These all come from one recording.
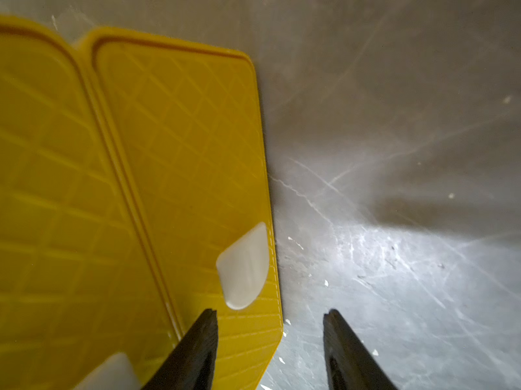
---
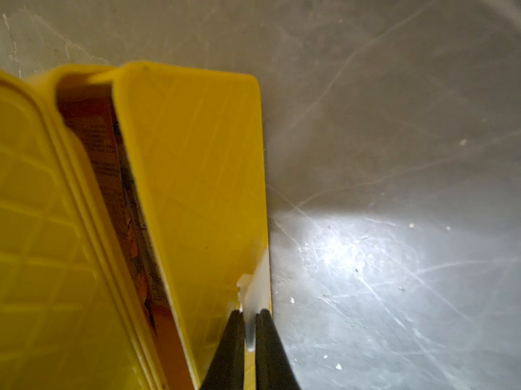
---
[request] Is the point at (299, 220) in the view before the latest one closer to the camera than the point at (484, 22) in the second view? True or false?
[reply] false
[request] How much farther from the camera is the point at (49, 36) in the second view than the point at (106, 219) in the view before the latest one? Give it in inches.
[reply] 3
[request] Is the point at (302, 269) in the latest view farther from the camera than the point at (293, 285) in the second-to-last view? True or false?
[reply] false
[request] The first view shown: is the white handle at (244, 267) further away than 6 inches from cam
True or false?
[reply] false
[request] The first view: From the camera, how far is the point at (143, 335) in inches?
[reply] 3
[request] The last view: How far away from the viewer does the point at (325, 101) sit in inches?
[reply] 4
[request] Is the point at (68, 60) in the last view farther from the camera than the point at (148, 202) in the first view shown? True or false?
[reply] true
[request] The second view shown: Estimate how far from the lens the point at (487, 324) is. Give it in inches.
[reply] 4
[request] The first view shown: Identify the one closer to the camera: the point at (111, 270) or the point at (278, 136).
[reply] point at (111, 270)
